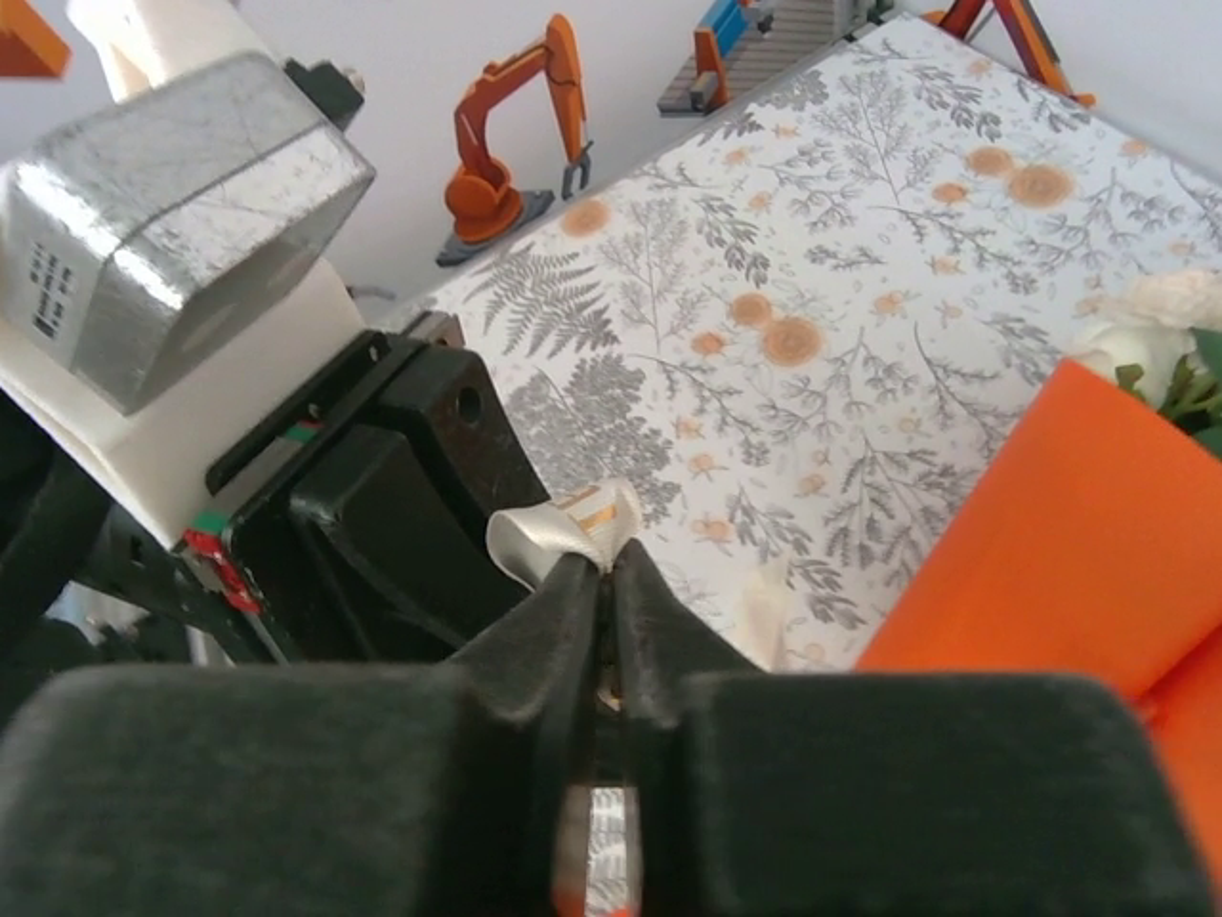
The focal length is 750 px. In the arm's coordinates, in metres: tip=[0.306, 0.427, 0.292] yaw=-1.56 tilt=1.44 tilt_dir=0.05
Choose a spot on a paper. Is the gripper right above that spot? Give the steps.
Paper: pixel (1051, 535)
Spot straight below the gripper: (606, 552)
Error right in the image ~ 0.138 m
Error up in the image ~ 0.073 m
Image right, in the arm's axes = (cos(yaw), sin(yaw)) = (cos(-1.56), sin(-1.56)) = (0.011, -1.000)
Image up, in the arm's axes = (-sin(yaw), cos(yaw)) = (1.000, 0.011)
Move = error right * image right + error up * image up = 0.138 * (0.011, -1.000) + 0.073 * (1.000, 0.011) = (0.075, -0.137) m
Target = tip + move = (0.306, 0.427) + (0.075, -0.137) = (0.381, 0.290) m
Distance to move = sqrt(0.075**2 + (-0.137)**2) = 0.156 m
Lined up (within 0.02 m)? 0.156 >= 0.02, so no
